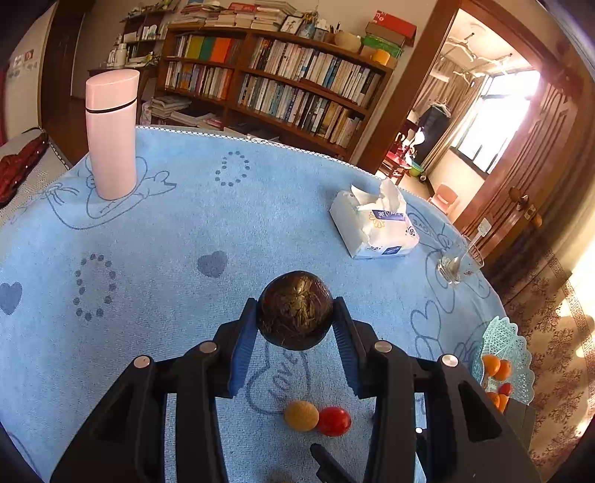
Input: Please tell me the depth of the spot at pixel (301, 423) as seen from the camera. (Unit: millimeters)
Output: About 137mm.
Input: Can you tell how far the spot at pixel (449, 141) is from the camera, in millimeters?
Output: About 3309mm.
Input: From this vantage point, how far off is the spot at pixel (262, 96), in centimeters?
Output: About 114.6cm.
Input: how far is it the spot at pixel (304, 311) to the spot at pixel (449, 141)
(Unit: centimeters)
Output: About 478.0cm.
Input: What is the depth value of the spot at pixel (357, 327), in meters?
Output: About 0.090m.
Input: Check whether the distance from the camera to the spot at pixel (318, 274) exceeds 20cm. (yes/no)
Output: Yes.
